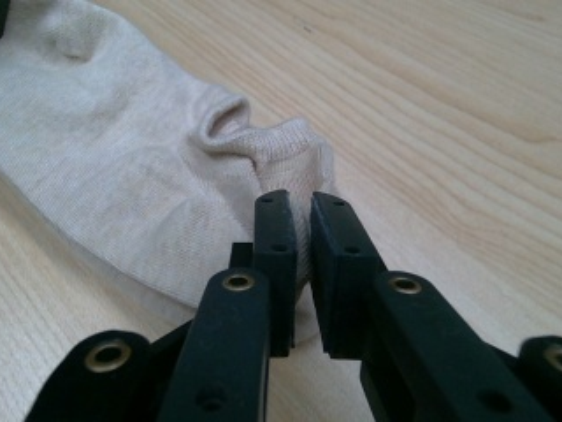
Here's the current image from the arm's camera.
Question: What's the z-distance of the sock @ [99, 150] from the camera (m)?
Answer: 0.130 meters.

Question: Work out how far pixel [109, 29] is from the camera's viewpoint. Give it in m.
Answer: It's 0.152 meters away.

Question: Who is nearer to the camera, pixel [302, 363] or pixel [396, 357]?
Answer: Pixel [396, 357], it seems.

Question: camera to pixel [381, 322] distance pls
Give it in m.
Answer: The depth is 0.068 meters.

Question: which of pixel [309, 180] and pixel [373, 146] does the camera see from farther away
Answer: Pixel [373, 146], by depth.

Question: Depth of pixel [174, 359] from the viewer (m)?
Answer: Approximately 0.065 meters.

